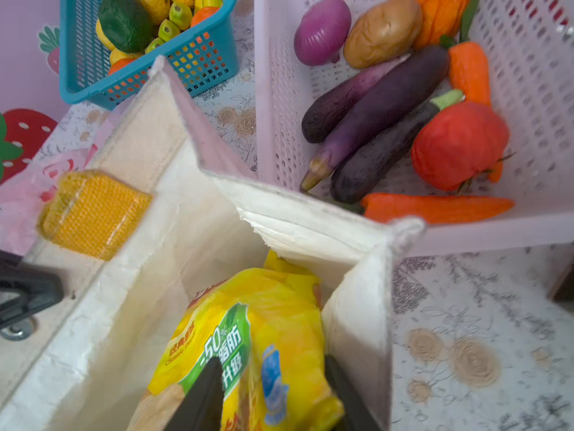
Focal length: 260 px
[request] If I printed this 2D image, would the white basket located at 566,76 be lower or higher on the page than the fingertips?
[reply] Higher.
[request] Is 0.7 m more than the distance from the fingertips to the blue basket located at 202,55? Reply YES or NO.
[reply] YES.
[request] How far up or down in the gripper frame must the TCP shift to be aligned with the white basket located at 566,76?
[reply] 0.094 m up.
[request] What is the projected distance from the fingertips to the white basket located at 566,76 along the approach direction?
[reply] 0.169 m.
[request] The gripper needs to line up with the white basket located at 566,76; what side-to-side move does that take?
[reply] 0.237 m to the right.
